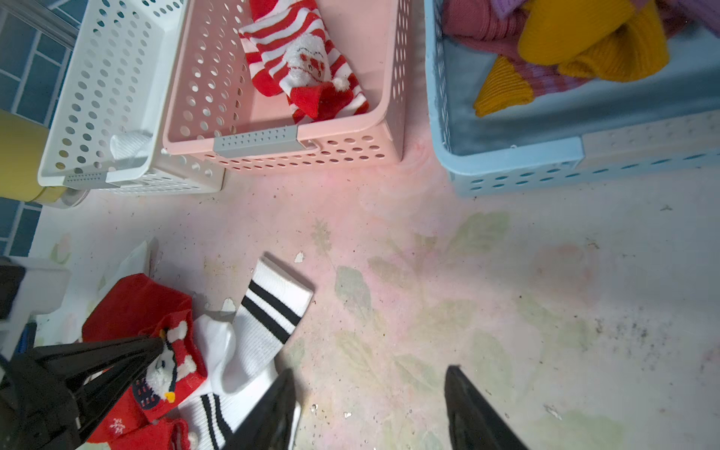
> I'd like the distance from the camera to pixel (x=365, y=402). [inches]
8.4
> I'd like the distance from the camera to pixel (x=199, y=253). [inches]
12.2
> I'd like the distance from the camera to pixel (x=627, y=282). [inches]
6.7
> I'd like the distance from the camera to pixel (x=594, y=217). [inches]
7.1
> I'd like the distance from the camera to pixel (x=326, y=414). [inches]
8.7
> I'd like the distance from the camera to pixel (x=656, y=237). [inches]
6.6
